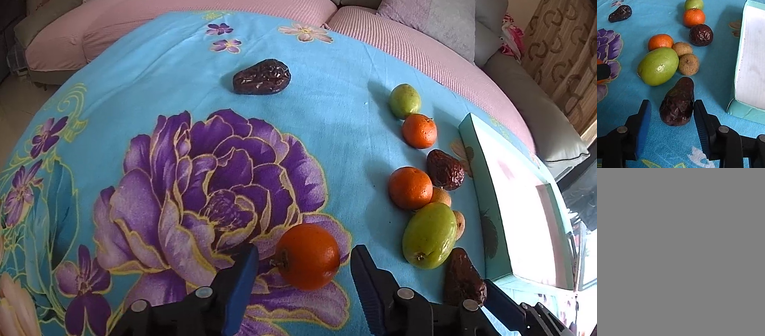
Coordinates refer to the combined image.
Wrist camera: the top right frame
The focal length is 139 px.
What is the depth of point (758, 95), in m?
0.131
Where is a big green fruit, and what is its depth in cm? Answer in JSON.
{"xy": [658, 66], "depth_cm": 14.4}
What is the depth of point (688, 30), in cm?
22.5
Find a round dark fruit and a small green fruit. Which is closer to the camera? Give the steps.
Round dark fruit: pixel (701, 34), depth ≈ 17.8 cm
Small green fruit: pixel (693, 2), depth ≈ 24.0 cm
Depths: 17.8 < 24.0
Answer: round dark fruit
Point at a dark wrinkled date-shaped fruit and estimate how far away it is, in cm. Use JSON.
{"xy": [678, 104], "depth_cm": 11.4}
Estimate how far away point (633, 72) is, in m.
0.178
